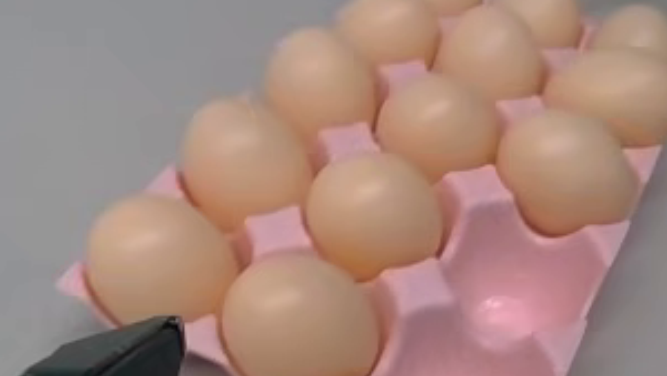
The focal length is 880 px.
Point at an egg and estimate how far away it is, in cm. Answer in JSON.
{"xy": [296, 319], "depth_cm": 21.4}
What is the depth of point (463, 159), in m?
0.271
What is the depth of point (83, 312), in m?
0.264
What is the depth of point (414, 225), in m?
0.246
